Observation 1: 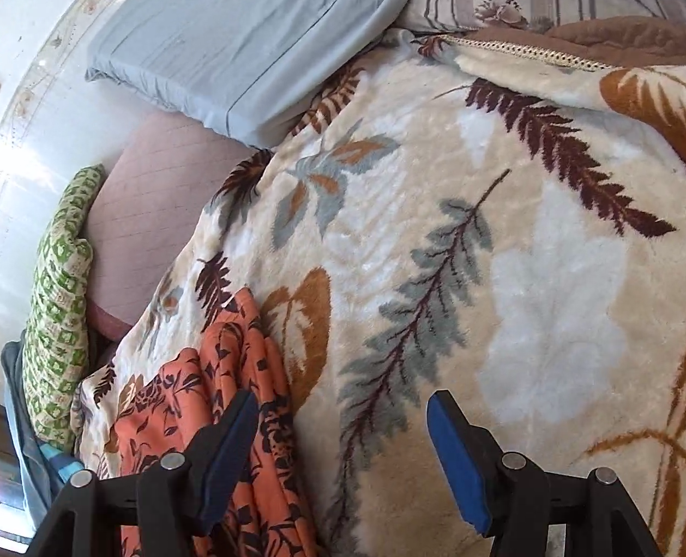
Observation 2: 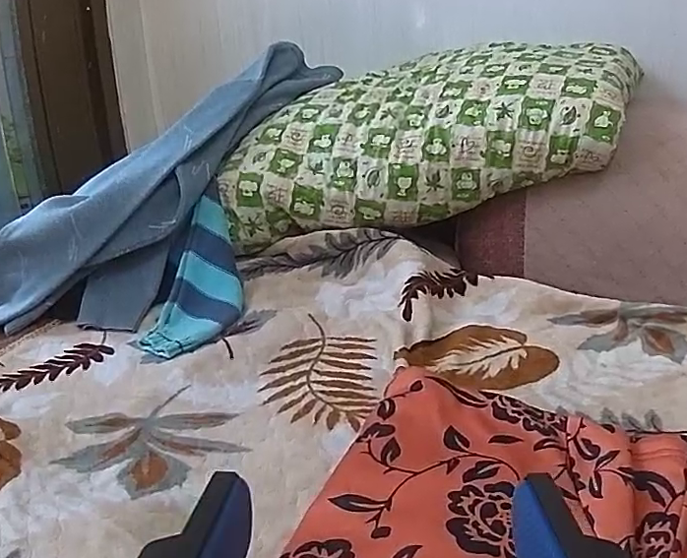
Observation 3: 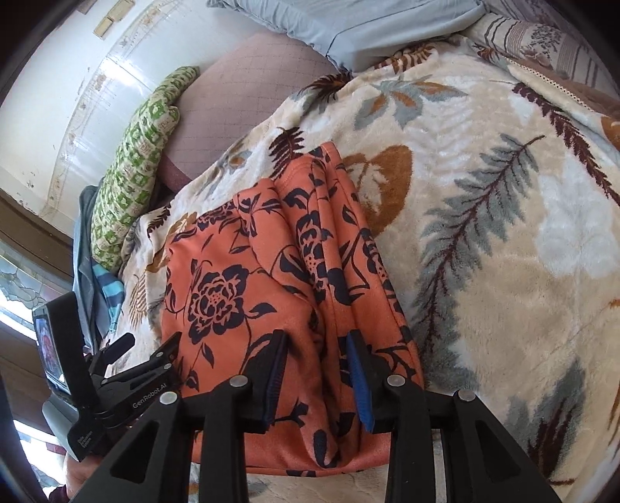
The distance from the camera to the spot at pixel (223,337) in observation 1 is 247 mm.
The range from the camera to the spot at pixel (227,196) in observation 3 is 348 mm.
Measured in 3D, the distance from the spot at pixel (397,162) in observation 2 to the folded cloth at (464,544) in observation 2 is 487 mm.
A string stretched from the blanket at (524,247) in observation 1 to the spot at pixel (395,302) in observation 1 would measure 89 mm.
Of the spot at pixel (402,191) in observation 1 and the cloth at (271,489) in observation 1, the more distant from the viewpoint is the spot at pixel (402,191) in observation 1.
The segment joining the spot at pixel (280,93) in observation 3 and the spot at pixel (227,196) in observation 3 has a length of 268 mm.
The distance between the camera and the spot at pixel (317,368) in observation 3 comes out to 111 mm.
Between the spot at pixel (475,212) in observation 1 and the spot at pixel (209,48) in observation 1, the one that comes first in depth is the spot at pixel (475,212) in observation 1.
